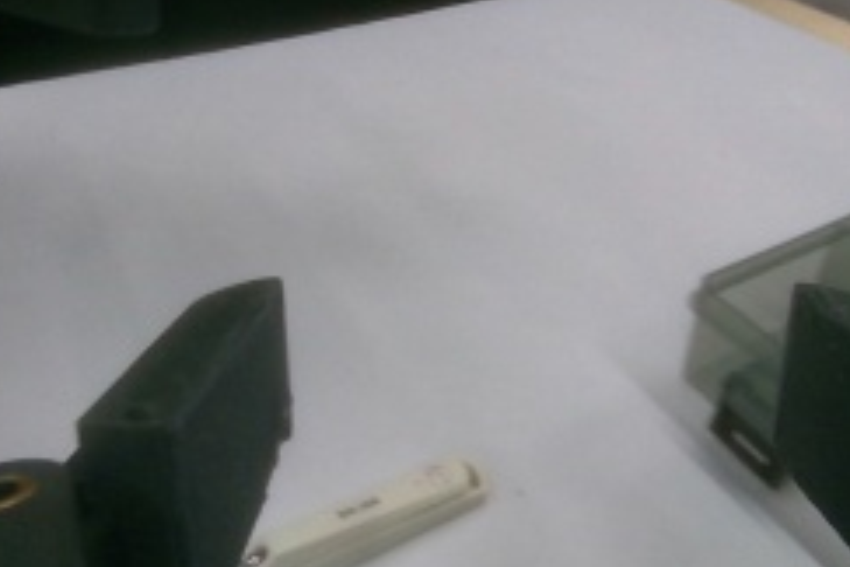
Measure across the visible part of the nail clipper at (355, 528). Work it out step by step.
Real size ≈ 1.6 cm
Edge pixels: (344, 505), (370, 559)
Size in pixels = √((370 - 344)² + (559 - 505)²) = 60 px
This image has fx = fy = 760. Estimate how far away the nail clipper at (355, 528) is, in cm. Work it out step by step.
Distance from the camera = focal length × real size / size in pixels = 760 × 1.6 / 60 = 20.3 cm
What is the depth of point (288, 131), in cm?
37.4
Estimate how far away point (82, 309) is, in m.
0.272
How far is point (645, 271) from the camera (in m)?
0.296
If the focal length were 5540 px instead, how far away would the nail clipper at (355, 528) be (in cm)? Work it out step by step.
Distance from the camera = focal length × real size / size in pixels = 5540 × 1.6 / 60 = 147.7 cm
